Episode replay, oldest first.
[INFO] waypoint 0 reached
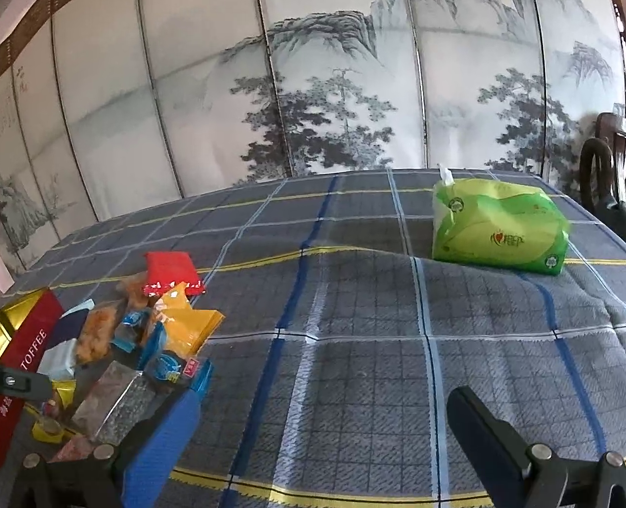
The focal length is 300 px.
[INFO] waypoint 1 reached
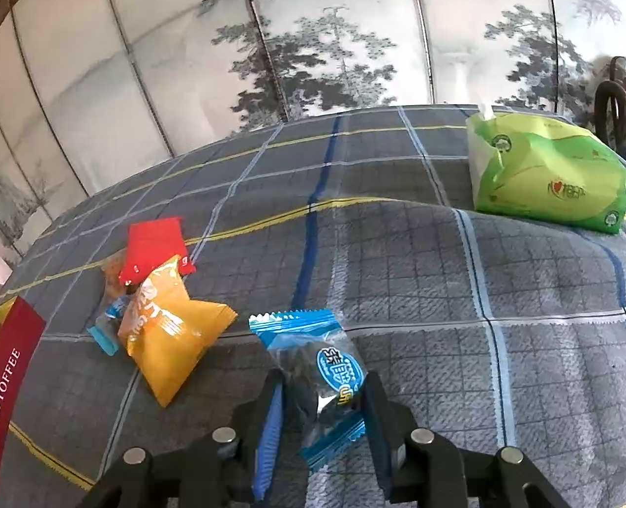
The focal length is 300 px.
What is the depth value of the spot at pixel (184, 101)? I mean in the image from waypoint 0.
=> 95.9 centimeters.
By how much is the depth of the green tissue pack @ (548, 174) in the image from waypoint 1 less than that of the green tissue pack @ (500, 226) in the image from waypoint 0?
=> 6.9 centimeters.
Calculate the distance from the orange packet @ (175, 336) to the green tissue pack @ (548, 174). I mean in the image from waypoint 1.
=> 25.2 centimeters.
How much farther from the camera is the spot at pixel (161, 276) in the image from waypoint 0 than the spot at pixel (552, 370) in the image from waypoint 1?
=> 18.3 centimeters.
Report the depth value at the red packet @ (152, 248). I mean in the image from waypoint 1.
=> 22.9 centimeters.
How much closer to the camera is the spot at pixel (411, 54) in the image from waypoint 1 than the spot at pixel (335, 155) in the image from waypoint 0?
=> 24.4 centimeters.
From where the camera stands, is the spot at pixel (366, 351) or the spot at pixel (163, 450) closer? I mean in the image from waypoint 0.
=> The spot at pixel (163, 450).
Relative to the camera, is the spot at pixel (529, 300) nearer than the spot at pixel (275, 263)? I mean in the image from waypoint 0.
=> Yes.
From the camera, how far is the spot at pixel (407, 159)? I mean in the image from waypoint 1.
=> 28.9 centimeters.
